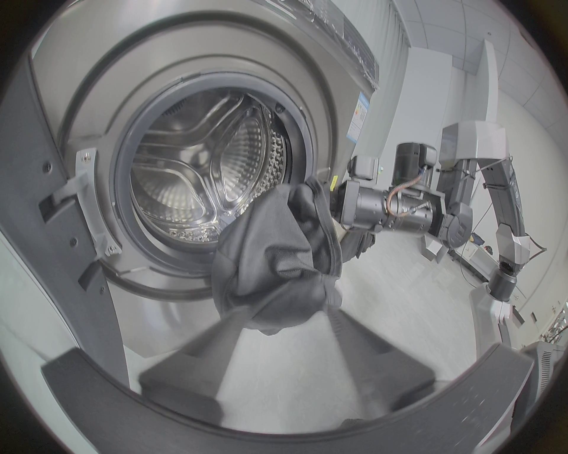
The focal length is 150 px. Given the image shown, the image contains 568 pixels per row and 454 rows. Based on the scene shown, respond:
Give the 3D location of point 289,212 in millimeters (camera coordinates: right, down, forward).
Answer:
(7, -19, 195)

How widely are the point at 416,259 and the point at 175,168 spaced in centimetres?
195.9

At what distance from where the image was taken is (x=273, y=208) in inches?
7.92

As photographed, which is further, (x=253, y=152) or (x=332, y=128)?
(x=253, y=152)

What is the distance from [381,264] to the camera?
102.5cm

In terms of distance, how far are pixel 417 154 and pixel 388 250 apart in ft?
4.615

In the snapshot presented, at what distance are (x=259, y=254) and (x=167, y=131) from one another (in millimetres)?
414

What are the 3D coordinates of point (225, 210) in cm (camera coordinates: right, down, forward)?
(-22.3, -6.3, 56.7)

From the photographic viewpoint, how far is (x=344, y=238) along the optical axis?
63.6 cm

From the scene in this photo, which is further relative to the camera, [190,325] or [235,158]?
[235,158]

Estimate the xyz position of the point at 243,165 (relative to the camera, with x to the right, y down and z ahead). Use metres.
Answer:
(-0.144, -0.224, 0.524)

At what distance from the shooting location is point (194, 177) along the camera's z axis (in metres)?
0.420

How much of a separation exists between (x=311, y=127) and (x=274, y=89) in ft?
0.354

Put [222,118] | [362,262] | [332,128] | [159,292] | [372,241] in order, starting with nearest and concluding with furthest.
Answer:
1. [159,292]
2. [332,128]
3. [222,118]
4. [372,241]
5. [362,262]

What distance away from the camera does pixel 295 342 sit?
464 millimetres

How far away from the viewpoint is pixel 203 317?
1.010 feet

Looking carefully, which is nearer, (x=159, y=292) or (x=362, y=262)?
(x=159, y=292)

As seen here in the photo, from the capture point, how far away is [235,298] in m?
0.187

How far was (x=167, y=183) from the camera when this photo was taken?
381mm

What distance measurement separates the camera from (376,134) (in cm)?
153.8

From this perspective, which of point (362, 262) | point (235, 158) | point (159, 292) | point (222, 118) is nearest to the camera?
point (159, 292)

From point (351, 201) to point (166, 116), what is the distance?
476 millimetres

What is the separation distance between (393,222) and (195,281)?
33.7cm
